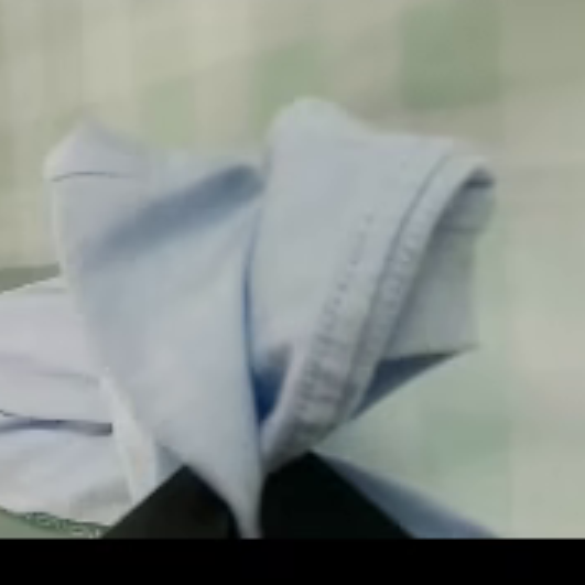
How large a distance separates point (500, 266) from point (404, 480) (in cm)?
9.4

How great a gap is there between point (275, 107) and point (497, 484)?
178 millimetres

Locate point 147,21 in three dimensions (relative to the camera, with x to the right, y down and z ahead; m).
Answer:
(-0.072, -0.134, 0.373)

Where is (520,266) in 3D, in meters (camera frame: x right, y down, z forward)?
(0.079, -0.009, 0.270)

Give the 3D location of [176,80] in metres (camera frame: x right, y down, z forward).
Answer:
(-0.056, -0.102, 0.364)

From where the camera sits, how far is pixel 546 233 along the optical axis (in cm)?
26.4

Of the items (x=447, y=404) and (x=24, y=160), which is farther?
(x=24, y=160)

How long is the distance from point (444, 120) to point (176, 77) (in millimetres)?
143

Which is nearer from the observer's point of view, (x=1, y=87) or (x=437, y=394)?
(x=437, y=394)

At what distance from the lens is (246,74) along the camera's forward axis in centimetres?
33.8

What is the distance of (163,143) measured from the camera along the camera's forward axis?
0.373m

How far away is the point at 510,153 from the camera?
269 millimetres

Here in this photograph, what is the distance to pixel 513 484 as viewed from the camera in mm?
278

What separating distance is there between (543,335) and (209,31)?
20.0 centimetres

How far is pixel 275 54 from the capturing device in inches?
12.85

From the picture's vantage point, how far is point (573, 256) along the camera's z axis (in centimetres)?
25.9

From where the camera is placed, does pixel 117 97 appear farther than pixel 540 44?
Yes

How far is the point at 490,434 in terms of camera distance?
0.925 feet

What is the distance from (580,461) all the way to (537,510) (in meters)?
0.025

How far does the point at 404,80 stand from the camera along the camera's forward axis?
0.291 meters

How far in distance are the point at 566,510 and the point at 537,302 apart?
0.238 feet
